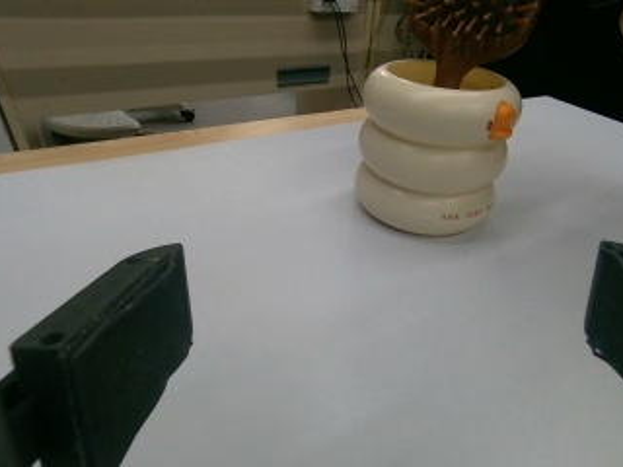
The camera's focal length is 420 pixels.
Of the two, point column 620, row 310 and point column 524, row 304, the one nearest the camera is point column 620, row 310.
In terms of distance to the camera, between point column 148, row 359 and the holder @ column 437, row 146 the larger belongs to the holder @ column 437, row 146.
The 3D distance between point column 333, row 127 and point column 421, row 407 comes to 33.7 cm.
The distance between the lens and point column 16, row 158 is 40.6 cm.
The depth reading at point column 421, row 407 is 18.0 cm.
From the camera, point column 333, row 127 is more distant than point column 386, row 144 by 19.1 cm.
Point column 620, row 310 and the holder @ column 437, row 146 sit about 18.9 cm from each other.
